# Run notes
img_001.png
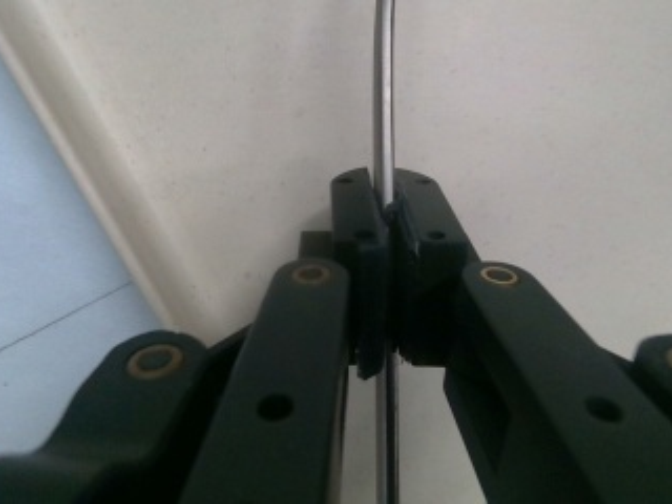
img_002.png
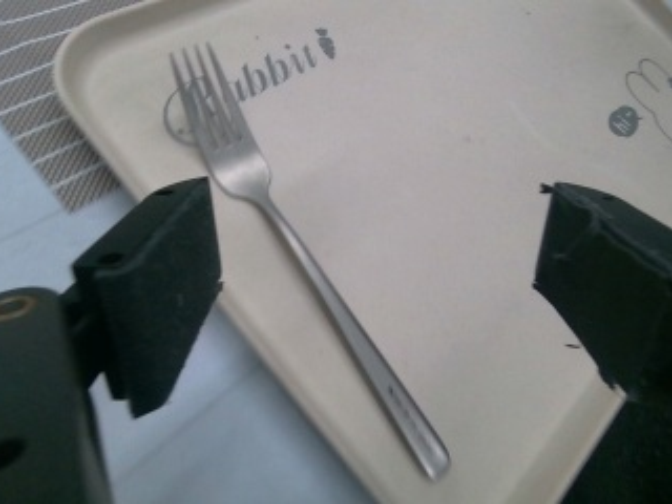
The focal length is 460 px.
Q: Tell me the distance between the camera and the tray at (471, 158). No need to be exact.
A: About 23 cm.
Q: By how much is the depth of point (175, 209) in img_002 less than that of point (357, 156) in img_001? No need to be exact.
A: 2 cm.
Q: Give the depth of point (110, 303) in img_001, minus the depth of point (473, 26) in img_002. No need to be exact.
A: -16 cm.
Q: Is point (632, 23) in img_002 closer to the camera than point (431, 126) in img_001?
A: No.
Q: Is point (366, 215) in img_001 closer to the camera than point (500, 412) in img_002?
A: Yes.
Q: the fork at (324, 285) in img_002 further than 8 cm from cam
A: Yes.
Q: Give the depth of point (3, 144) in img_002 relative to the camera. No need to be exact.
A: About 18 cm.
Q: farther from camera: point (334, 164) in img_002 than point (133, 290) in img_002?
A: Yes.
